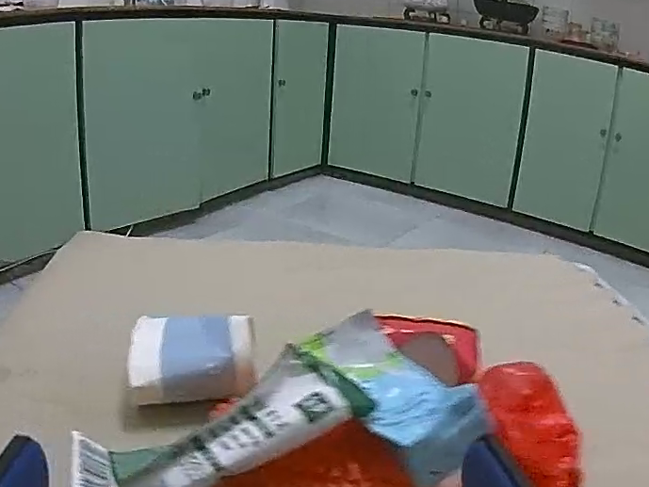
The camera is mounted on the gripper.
Should the flattened green-and-white carton @ (x=215, y=447) be moved right or left so that it lands in the horizontal middle of the photo?
1) right 2) left
Answer: 1)
Based on the image, is the white-and-blue wrapped pack less than 100 mm across?
1) Yes 2) No
Answer: 1)
To reach the white-and-blue wrapped pack in this image, which way should the flattened green-and-white carton @ (x=215, y=447) go vertically?
1) up 2) down
Answer: 1)
With the gripper camera fixed, should the white-and-blue wrapped pack be shifted right or left to centre it horizontally?
1) left 2) right
Answer: 2)
